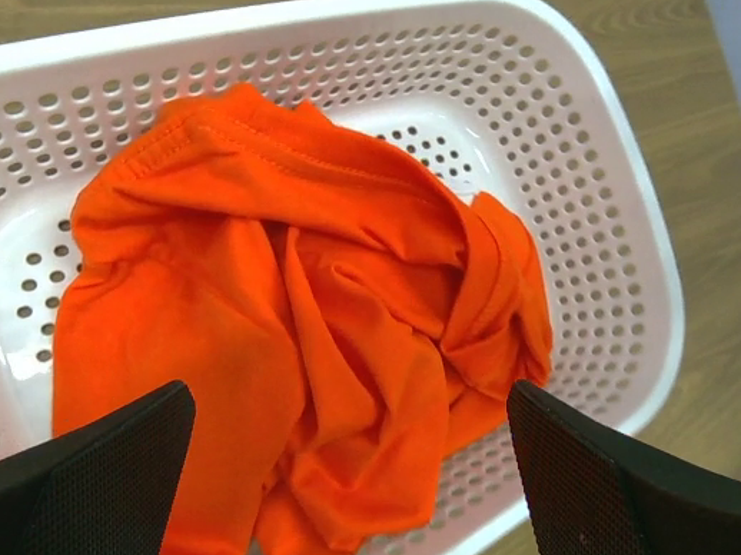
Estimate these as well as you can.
- How big is the sideways gap from the hand to the basket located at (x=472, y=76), and which way (millimeters)? Format: JSON Positive means right.
- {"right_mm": 66}
- How far the fingers are from the fabric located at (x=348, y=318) (millimeters)? Format: JSON
- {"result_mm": 96}
